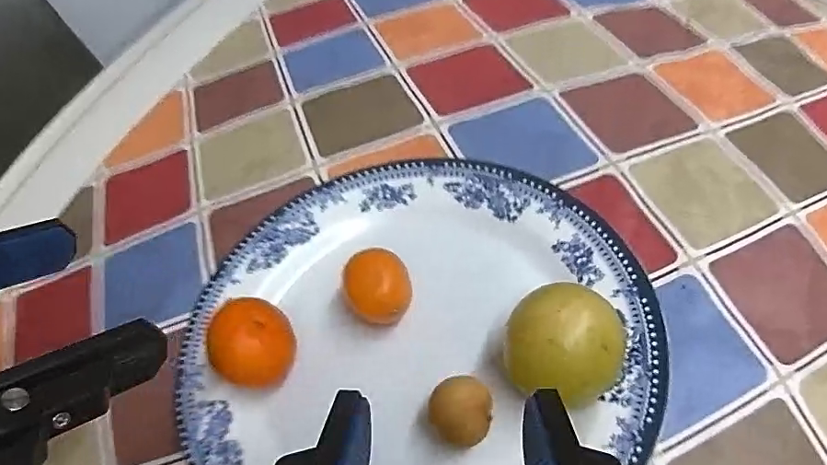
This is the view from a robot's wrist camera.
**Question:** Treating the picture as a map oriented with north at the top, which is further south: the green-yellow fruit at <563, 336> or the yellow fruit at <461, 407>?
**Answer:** the yellow fruit

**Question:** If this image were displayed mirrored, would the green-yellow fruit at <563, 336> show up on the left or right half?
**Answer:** left

